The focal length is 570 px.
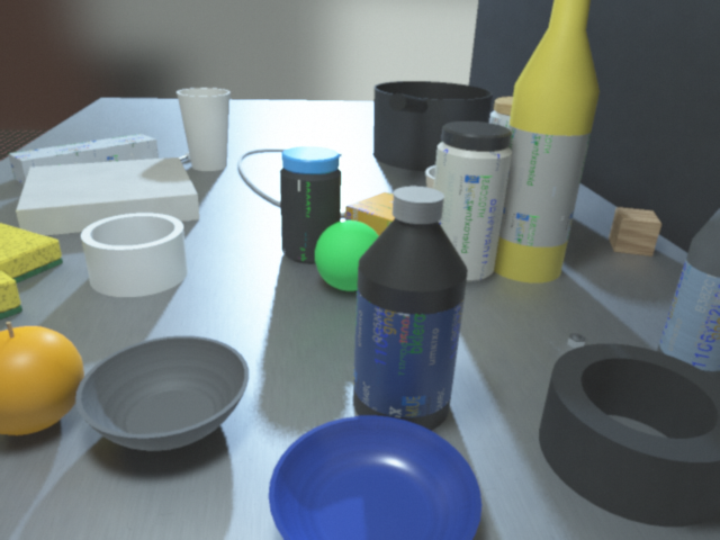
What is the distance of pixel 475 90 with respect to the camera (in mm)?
1015

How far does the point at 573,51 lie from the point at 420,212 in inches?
10.94

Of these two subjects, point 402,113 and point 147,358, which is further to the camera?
point 402,113

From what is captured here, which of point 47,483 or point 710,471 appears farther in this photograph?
point 47,483

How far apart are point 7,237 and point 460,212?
44.8 cm

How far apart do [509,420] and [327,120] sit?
0.983 m

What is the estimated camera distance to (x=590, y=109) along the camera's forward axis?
1.685 ft

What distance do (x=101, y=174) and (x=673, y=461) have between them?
27.72 inches

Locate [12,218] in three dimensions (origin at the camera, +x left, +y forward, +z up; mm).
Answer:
(416, 684, 61)

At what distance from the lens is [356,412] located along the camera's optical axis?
1.291 feet

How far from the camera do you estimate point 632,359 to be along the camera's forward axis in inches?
14.93

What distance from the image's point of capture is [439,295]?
1.088 ft

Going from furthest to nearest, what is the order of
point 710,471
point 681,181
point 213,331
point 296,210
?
point 681,181 > point 296,210 > point 213,331 > point 710,471

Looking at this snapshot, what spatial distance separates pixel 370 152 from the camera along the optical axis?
1027 mm

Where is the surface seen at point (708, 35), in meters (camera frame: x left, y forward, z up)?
(-0.406, 0.666, 0.274)

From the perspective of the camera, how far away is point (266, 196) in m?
0.779

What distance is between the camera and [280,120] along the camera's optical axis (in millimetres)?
1240
